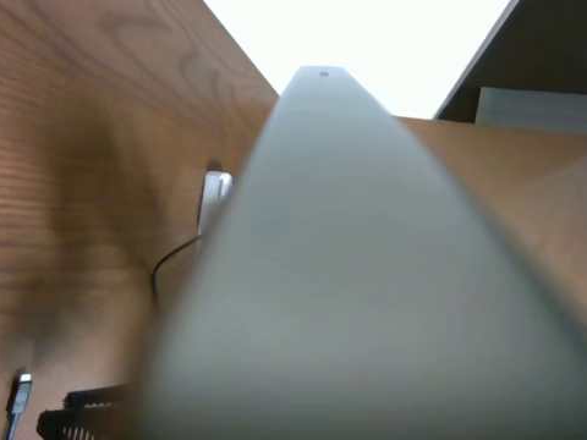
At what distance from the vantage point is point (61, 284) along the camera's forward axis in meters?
0.338

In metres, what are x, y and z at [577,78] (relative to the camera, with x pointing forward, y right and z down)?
(1.257, 0.908, -0.451)

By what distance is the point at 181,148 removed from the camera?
0.513m

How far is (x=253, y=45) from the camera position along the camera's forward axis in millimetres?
660

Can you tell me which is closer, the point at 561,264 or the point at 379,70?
the point at 379,70

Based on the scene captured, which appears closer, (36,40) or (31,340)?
(36,40)

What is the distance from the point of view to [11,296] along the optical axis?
0.952ft

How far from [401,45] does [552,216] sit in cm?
54.3

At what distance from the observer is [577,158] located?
33.62 inches

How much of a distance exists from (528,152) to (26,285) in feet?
3.115

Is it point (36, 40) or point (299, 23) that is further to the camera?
point (299, 23)

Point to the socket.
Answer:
[214, 194]

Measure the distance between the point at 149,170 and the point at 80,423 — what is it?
0.262 meters

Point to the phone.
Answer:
(389, 281)

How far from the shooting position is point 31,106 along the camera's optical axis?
0.920 feet

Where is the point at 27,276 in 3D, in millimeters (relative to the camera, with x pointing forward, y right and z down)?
(301, -203, 43)

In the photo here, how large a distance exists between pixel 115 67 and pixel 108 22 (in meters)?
0.037

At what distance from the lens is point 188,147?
53.1 cm

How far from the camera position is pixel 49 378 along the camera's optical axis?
13.45 inches
